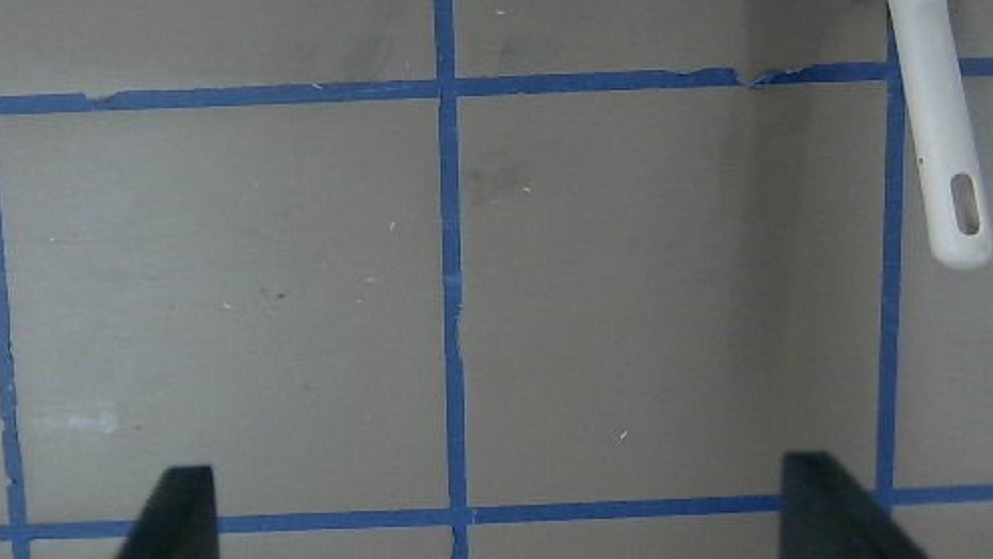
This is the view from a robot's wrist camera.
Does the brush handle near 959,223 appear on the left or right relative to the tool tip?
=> right
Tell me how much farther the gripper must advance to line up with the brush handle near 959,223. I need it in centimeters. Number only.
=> 25.9
